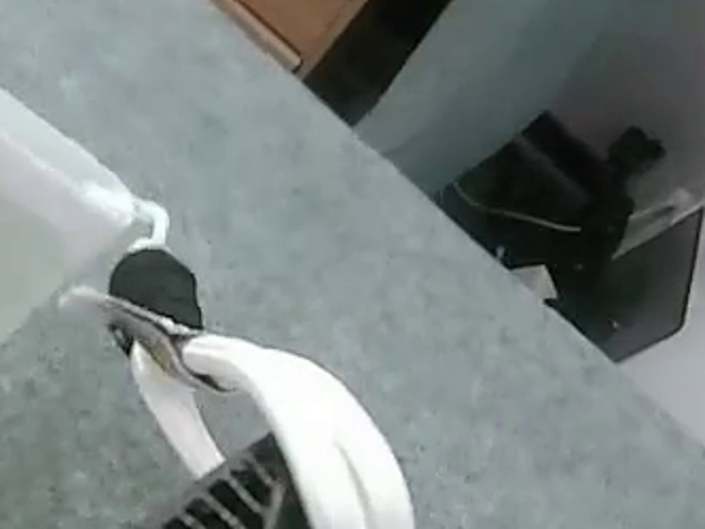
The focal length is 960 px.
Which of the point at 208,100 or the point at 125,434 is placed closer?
the point at 125,434

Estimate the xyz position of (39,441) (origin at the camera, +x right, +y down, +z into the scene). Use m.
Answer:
(-0.116, 0.066, 0.367)

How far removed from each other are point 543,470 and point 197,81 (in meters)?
0.269

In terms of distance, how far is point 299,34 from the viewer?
1500mm

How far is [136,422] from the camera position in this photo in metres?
0.390

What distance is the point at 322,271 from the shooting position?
1.583 feet

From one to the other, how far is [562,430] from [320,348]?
0.148 meters

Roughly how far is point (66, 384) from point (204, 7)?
24.4cm

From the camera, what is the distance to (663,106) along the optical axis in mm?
1763

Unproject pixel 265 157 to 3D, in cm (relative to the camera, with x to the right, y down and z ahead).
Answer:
(-4.4, -5.5, 50.1)

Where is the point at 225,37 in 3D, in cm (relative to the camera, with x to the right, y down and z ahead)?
(-6.8, -12.3, 53.3)

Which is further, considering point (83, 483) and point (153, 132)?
point (153, 132)

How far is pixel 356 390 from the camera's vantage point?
1.492 feet

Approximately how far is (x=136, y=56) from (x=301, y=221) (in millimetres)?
115

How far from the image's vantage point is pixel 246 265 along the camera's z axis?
45.9 cm

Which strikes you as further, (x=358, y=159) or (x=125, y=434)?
(x=358, y=159)

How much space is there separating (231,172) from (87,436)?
16.1 cm

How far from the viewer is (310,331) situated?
45.9 centimetres

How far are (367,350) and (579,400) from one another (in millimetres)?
138

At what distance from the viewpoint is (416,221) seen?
0.537m

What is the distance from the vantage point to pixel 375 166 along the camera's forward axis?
0.542 meters
